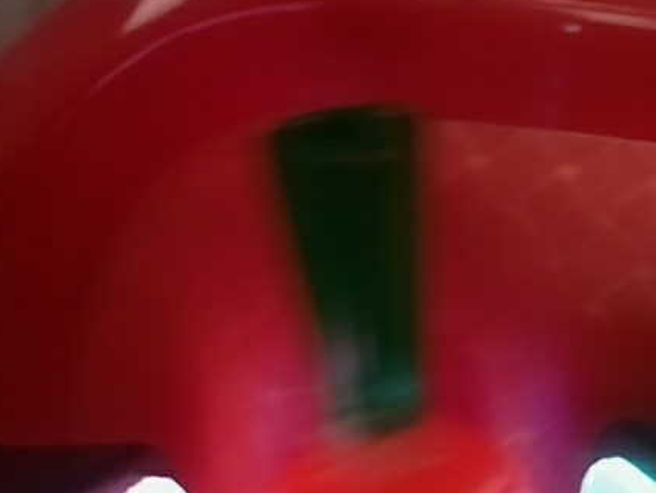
From the camera, how far is the surface at <204, 416>? A rough figure will do.
It's 86mm away.

From the camera, how far is the surface at <190, 433>? A rough figure will do.
It's 86mm away.

From the camera, how far is the surface at <127, 382>? A rough figure will do.
It's 87mm away.

From the camera, how far is the surface at <568, 259>? A rough figure will do.
It's 80mm away.

From the camera, how far is the surface at <225, 264>? A rough figure will do.
It's 86mm away.

From the camera, how far is the surface at <210, 466>? A rough figure will do.
It's 85mm away.

distance camera the surface at <508, 208>
A rough figure will do.
Estimated at 81mm.

How far is it from the surface at <568, 259> over to the surface at <190, 433>? A rough figure will do.
70mm or so.

